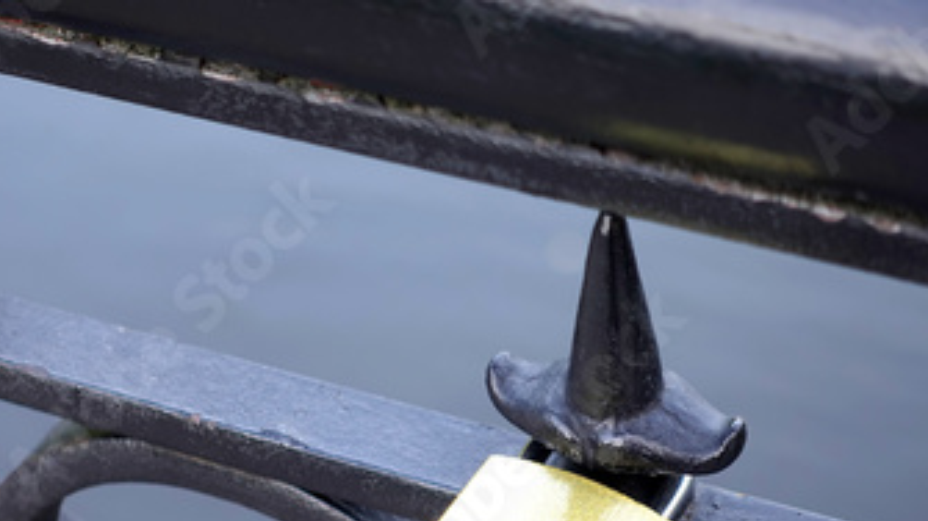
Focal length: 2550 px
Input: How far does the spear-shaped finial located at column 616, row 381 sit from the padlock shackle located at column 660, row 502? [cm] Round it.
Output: 3 cm
